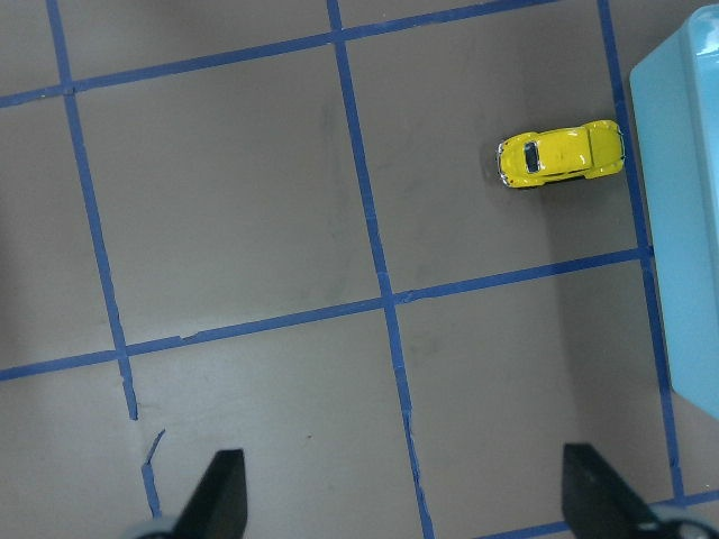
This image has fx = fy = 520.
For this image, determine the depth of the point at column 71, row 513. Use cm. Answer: 48.0 centimetres.
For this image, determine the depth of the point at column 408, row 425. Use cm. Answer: 47.9 centimetres.
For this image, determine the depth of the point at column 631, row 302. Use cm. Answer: 47.5 centimetres.
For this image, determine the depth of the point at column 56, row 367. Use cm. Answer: 47.1 centimetres.
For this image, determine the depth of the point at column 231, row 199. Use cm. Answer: 46.5 centimetres.
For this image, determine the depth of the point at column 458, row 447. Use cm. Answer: 48.1 centimetres.
